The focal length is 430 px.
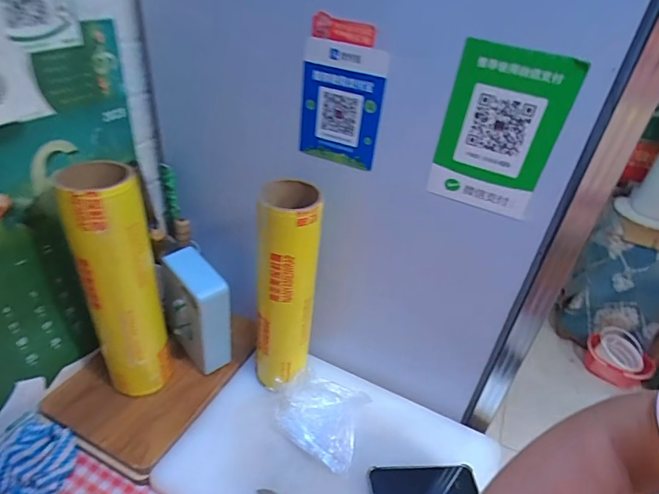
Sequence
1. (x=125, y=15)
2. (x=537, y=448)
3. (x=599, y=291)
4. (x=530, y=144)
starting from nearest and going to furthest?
(x=537, y=448) → (x=530, y=144) → (x=125, y=15) → (x=599, y=291)

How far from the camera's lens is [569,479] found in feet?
1.163

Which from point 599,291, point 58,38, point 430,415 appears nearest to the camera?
point 58,38

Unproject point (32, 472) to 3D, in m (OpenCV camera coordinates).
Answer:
(-0.399, 0.303, 0.580)

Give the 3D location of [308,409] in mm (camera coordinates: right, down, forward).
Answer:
(-33, 254, 672)

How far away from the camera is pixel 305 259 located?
0.566 meters

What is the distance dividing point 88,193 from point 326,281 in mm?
394

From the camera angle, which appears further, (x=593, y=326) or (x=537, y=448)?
(x=593, y=326)

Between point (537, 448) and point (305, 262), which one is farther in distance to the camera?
point (305, 262)

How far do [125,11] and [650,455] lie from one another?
794 millimetres

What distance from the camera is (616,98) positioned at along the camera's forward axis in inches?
16.68

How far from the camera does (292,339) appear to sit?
0.656m

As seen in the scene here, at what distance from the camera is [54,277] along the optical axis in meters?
0.645

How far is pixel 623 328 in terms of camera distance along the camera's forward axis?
189.6cm

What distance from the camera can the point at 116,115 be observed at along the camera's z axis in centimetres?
66.3

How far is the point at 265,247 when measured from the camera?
0.566 meters

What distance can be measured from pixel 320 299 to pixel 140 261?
32.1 centimetres

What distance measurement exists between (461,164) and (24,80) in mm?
523

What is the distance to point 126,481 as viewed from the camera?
0.608 metres

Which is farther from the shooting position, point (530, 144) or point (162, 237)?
point (162, 237)

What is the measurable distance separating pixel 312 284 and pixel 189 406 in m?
0.295

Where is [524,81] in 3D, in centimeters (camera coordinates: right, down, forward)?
(20.4, -17.3, 45.0)

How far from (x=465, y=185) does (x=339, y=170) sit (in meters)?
0.177
